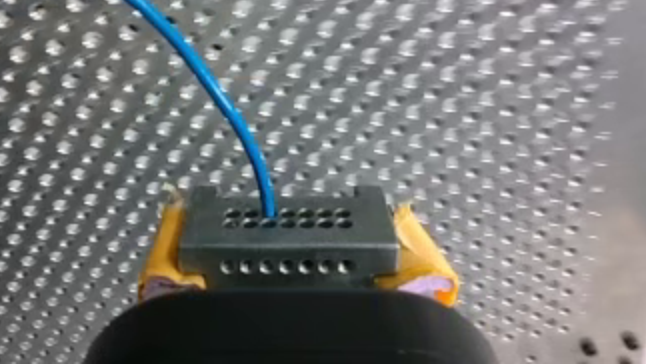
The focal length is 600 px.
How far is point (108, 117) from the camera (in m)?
0.339
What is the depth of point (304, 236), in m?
0.110
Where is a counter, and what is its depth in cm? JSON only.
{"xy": [471, 84], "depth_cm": 33.0}
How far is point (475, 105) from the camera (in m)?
0.334
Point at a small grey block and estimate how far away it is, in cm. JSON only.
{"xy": [291, 235], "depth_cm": 11.0}
